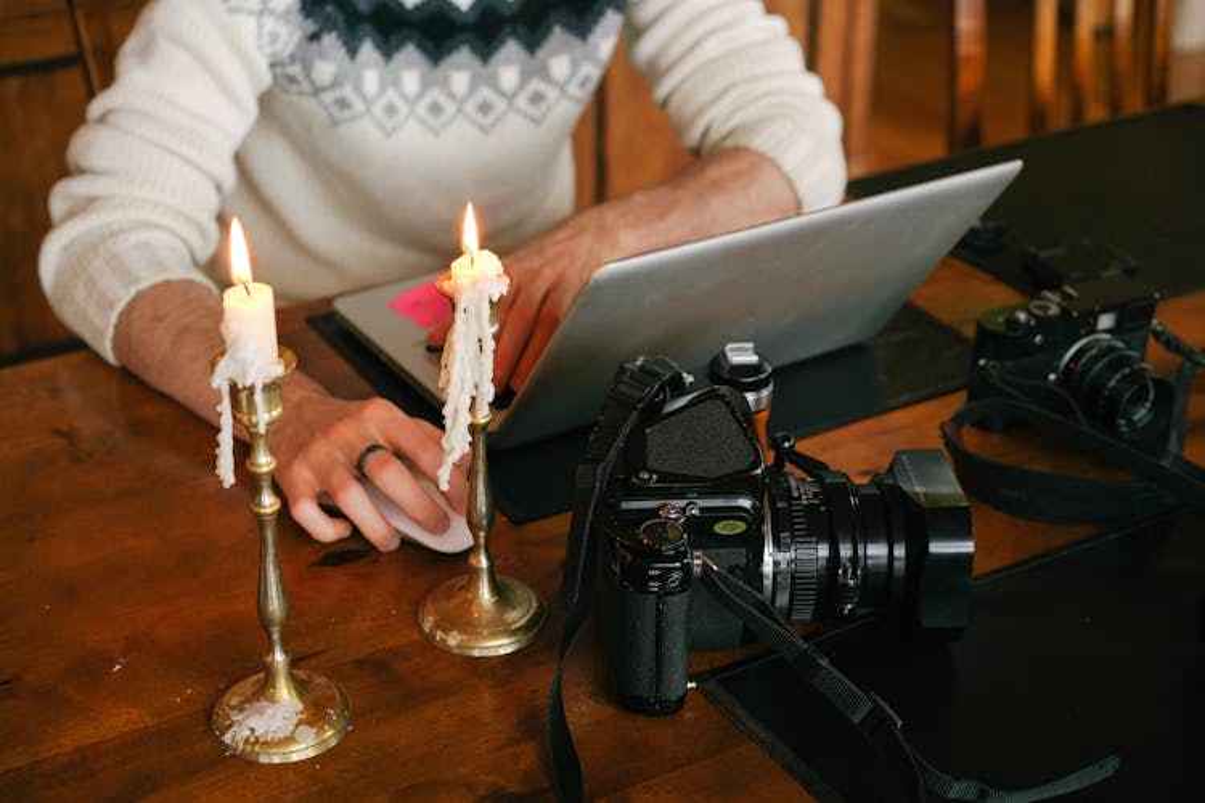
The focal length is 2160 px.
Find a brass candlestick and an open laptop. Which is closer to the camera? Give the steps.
Brass candlestick: at (280, 688), depth ~ 101.9 cm
Open laptop: at (710, 301), depth ~ 119.4 cm
Depths: 101.9 < 119.4
Closer: brass candlestick
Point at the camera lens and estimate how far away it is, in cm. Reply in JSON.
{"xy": [871, 545], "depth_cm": 107.0}
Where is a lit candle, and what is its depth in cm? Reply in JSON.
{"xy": [469, 346], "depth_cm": 98.6}
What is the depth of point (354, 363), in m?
1.339
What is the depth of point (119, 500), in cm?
119.8
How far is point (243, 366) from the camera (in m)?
0.917
